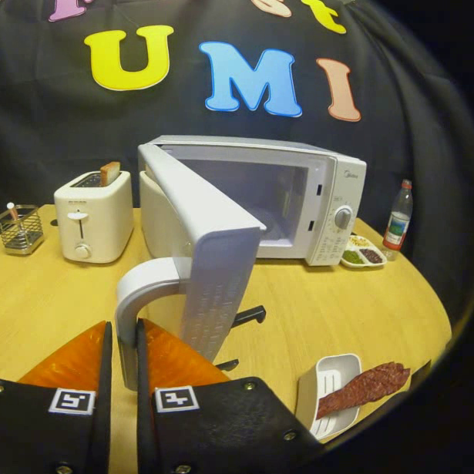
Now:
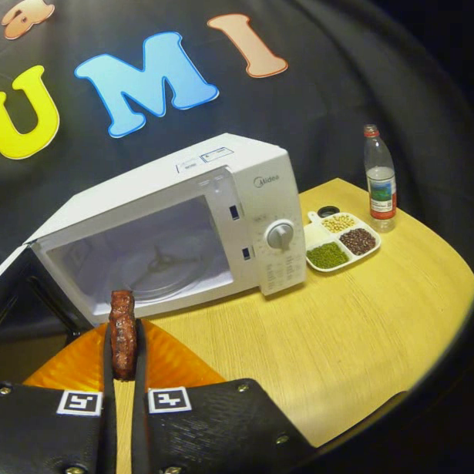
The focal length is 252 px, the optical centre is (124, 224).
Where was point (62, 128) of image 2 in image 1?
[165, 81]
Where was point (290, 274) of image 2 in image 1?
[333, 253]
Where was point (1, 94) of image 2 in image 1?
[121, 33]
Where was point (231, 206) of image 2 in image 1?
[319, 184]
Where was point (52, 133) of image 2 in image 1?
[155, 81]
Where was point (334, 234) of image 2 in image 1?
[355, 246]
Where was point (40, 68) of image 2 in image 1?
[170, 28]
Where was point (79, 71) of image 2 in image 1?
[203, 46]
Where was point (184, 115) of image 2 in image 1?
[268, 117]
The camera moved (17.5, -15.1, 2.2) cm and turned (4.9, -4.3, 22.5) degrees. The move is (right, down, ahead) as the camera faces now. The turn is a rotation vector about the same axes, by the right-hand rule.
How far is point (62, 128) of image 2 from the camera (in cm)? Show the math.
Same point in image 1: (165, 81)
Lens distortion: too large to triangulate
Estimated depth ≈ 71.0 cm
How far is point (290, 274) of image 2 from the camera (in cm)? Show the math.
Same point in image 1: (333, 253)
Lens distortion: too large to triangulate
Estimated depth ≈ 30.3 cm
